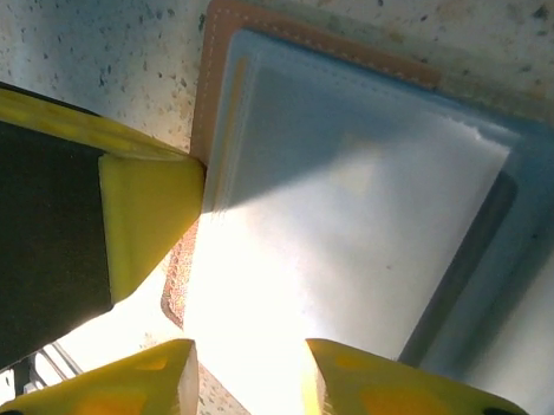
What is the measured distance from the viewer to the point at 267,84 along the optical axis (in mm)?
96

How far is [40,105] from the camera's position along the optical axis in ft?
0.365

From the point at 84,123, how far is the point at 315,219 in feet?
0.202

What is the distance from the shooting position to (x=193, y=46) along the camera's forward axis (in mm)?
122

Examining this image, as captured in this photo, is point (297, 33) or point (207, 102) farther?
point (207, 102)

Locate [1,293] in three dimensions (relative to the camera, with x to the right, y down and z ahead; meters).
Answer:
(-0.055, 0.017, 0.089)

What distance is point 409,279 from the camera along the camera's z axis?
0.293 ft

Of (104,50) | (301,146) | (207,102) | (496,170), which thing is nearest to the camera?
(496,170)

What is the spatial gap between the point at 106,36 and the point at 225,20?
0.171ft

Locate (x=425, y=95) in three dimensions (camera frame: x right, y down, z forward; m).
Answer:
(0.025, -0.019, 0.079)

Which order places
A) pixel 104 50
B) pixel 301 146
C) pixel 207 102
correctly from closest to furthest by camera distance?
1. pixel 301 146
2. pixel 207 102
3. pixel 104 50

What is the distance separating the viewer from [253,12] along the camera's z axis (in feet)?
0.350

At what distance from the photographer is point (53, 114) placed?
0.349 feet

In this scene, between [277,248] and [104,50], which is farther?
[104,50]

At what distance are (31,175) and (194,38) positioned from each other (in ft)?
0.193

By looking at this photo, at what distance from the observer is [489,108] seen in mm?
83

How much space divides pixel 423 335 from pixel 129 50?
4.45 inches

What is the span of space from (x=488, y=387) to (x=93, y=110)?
0.141 m

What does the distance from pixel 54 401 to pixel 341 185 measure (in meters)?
0.061

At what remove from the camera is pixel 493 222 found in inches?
3.06

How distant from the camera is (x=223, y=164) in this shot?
111mm

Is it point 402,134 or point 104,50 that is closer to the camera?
point 402,134

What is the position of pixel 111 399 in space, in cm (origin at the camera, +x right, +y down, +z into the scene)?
(-2.5, 2.9, 7.0)
